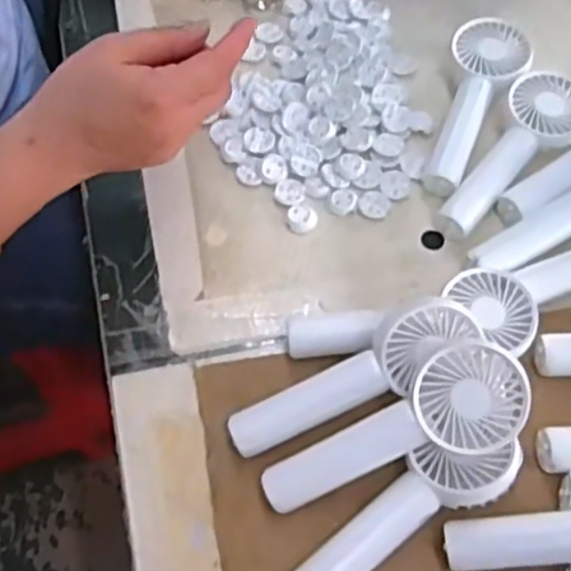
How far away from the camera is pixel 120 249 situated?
1.608 feet

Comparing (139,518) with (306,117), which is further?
(306,117)

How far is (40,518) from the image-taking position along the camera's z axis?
108.4cm

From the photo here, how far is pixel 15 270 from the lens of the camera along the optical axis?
610 millimetres

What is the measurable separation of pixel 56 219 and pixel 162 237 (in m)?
0.156

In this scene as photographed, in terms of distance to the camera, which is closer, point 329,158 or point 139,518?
point 139,518

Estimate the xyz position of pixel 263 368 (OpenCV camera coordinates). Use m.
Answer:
(-0.014, 0.050, 0.451)

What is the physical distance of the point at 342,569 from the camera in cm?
38.4

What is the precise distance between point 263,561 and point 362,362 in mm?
118

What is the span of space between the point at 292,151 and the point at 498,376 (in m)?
0.220

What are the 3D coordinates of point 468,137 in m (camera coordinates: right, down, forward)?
(0.123, -0.101, 0.518)

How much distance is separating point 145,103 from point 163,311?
129 millimetres

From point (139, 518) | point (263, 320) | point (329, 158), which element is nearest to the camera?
point (139, 518)

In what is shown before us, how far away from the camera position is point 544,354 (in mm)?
446

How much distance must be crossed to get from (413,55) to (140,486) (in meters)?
0.376

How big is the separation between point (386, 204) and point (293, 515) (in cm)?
21.6

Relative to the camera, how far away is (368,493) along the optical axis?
1.345 ft

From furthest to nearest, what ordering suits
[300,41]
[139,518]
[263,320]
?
[300,41]
[263,320]
[139,518]

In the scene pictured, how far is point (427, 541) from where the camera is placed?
1.336 feet

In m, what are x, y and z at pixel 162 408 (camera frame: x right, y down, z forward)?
(-0.072, 0.072, 0.439)

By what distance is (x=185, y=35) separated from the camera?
0.444 m

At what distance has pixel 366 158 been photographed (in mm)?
523

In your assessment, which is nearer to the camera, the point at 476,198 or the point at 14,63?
the point at 476,198
